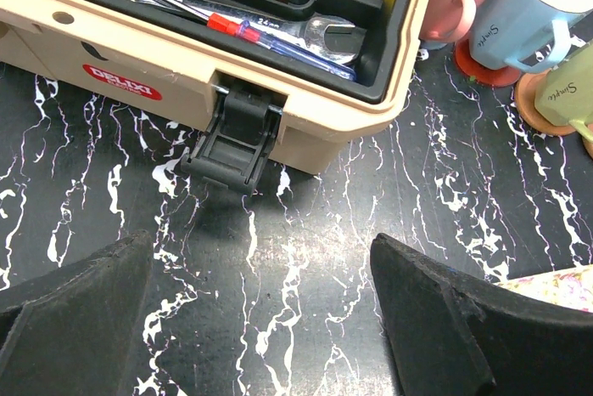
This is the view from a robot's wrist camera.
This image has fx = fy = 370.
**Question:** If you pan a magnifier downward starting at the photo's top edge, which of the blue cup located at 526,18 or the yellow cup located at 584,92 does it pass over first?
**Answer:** the blue cup

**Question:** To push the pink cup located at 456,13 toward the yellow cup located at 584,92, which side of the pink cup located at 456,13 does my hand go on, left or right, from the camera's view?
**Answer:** left

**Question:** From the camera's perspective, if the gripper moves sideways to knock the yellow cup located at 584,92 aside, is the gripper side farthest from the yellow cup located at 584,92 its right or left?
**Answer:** left

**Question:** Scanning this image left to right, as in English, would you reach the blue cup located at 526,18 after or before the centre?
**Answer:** after

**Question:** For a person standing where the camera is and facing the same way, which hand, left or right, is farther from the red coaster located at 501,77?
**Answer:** left

